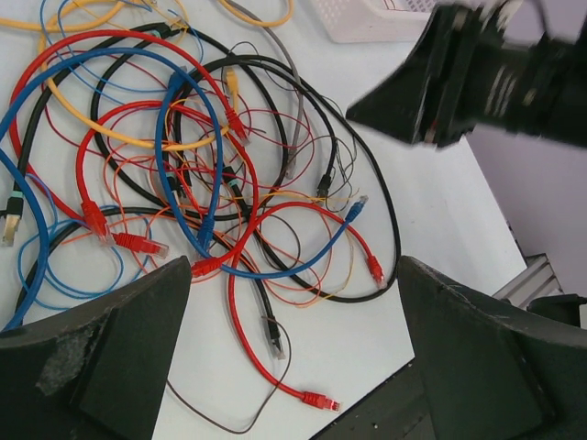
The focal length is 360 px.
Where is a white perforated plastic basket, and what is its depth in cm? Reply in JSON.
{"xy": [351, 20], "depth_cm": 52.8}
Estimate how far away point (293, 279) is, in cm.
40.2
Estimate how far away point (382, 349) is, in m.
0.442
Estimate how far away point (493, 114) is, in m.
0.251
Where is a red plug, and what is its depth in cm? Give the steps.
Pixel: (131, 242)
Endpoints: (114, 238), (167, 251)
Span in the image = sqrt((167 - 114)^2 + (251 - 238)^2) = 55 px
Actual span ≈ 4.6 cm
Depth = focal length * actual span / span in the image = 360 * 4.6 / 55 = 30.1 cm
